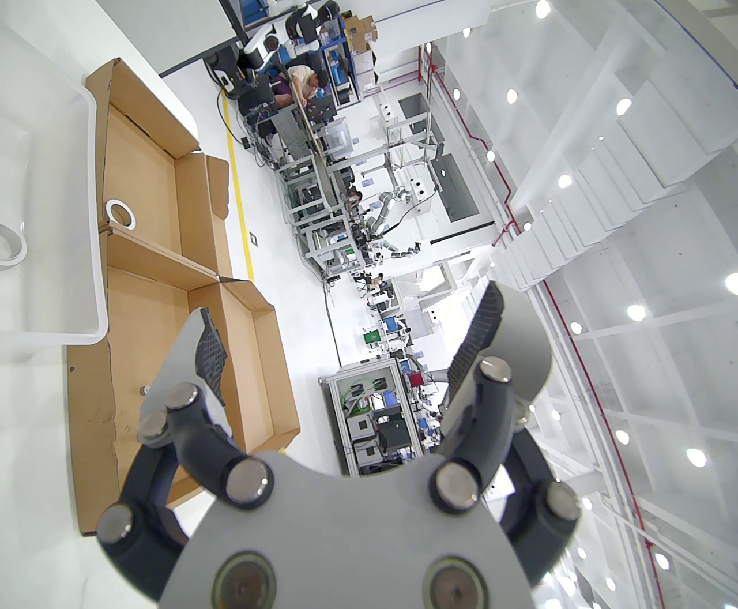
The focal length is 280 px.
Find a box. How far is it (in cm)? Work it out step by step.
Pixel: (360, 30)
Opposite edges: (346, 37), (376, 30)
Size in the image = √((376 - 346)² + (37 - 30)²) = 31 px
True size ≈ 40.5 cm
Depth = focal length · true size / size in the image = 280 · 40.5 / 31 = 365.8 cm
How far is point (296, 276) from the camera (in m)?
3.386
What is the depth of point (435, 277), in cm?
608.2
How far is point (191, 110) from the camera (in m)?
2.143
